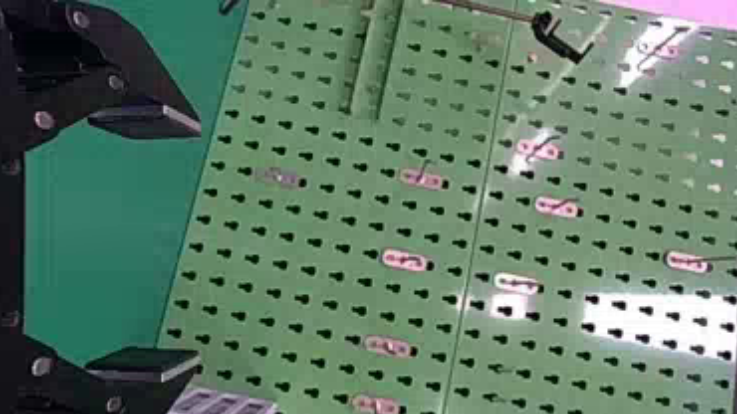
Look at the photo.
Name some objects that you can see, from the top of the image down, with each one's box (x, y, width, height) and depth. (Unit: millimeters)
- black tool: [434, 0, 160, 64], 692 mm
- pink pegboard hook: [637, 42, 42, 18], 813 mm
- pink pegboard hook: [516, 135, 46, 28], 780 mm
- pink pegboard hook: [400, 163, 46, 28], 767 mm
- pink pegboard hook: [536, 197, 46, 22], 768 mm
- pink pegboard hook: [382, 249, 46, 24], 746 mm
- pink pegboard hook: [494, 273, 48, 22], 750 mm
- pink pegboard hook: [365, 336, 51, 22], 730 mm

